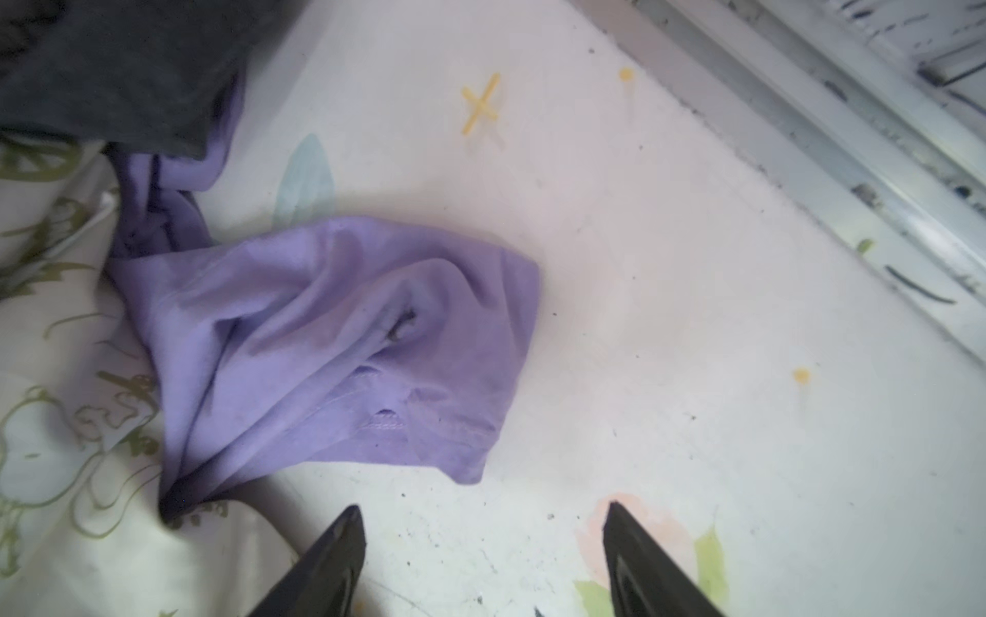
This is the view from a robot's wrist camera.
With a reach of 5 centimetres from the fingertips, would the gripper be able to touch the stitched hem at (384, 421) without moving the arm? Nope
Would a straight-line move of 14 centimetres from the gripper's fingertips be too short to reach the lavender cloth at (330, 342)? Nope
